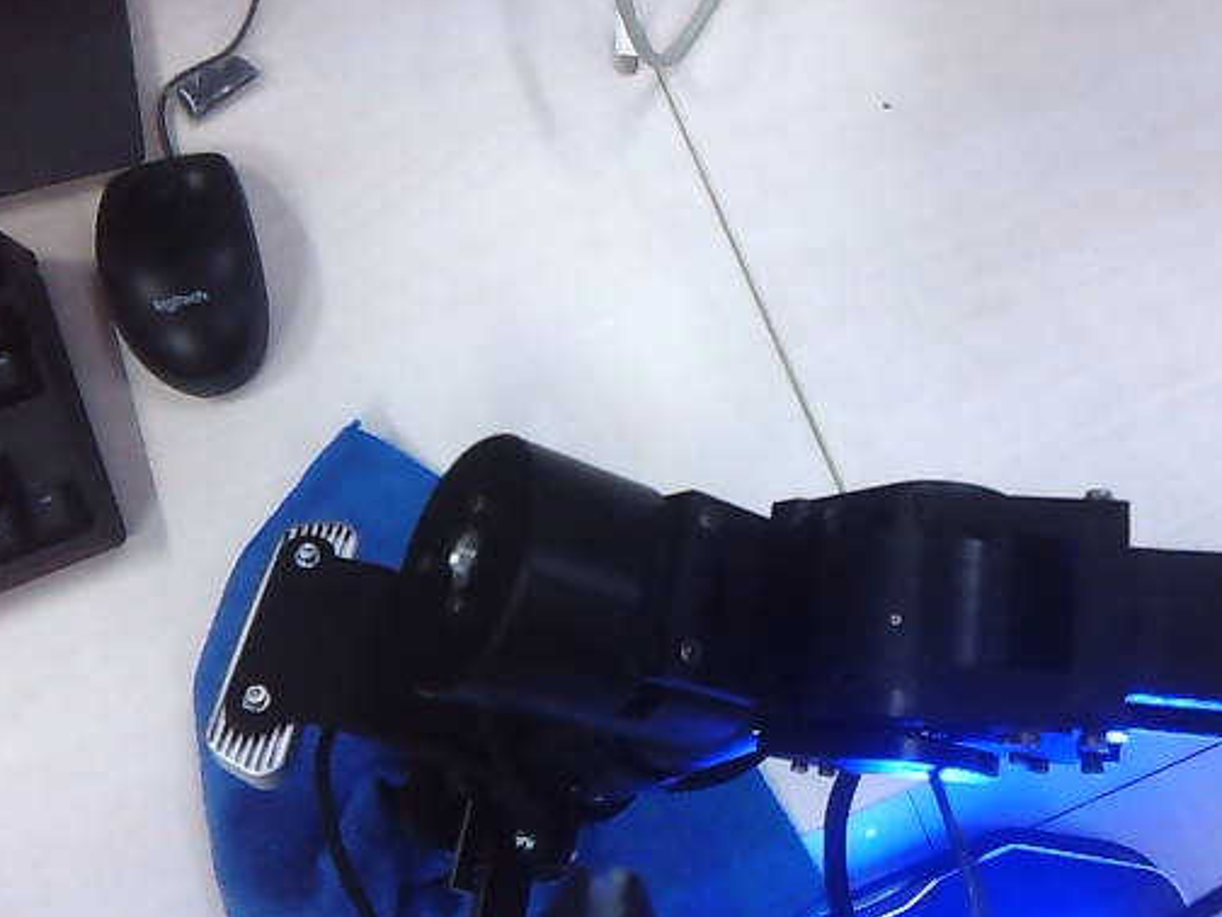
### How much distance separates the camera from the keyboard near (15, 500)?
42.1 centimeters

### What's the z-distance of the mouse near (183, 272) from the camera?
44.6 centimeters

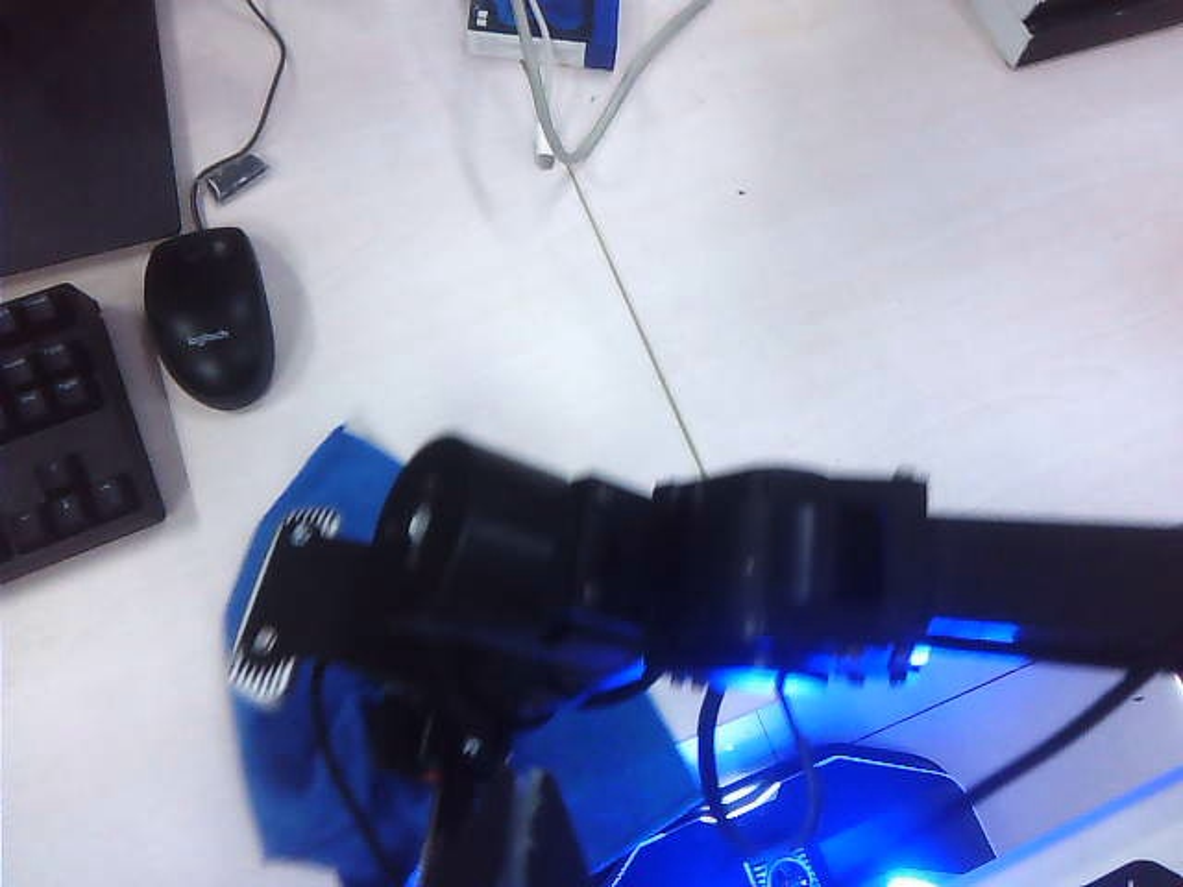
### How much distance separates the camera from the mouse near (207, 309)?
45.1 centimeters

### What's the z-distance of the keyboard near (80, 490) from the camera?
42.4 centimeters

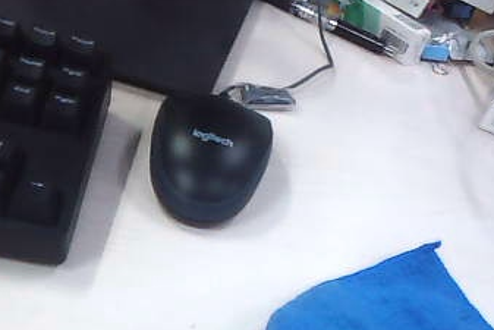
### How much distance separates the camera from the mouse near (213, 143)?
32.0 centimeters

### What's the z-distance of the small box near (356, 6) from the camera?
56.1 centimeters

